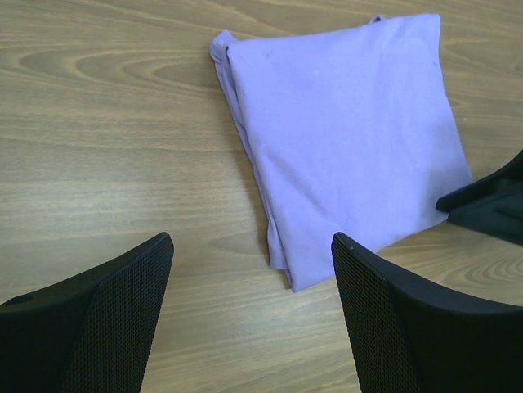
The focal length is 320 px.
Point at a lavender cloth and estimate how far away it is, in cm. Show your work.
Pixel: (346, 124)
Opposite edges: (324, 32), (384, 246)
Apparent size = √((384 - 324)² + (246 - 32)²) = 222 px
Real size ≈ 21.4 cm
Distance from the camera = focal length × real size / apparent size = 320 × 21.4 / 222 = 30.8 cm
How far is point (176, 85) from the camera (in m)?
0.270
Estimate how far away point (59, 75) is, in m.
0.239
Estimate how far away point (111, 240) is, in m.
0.241
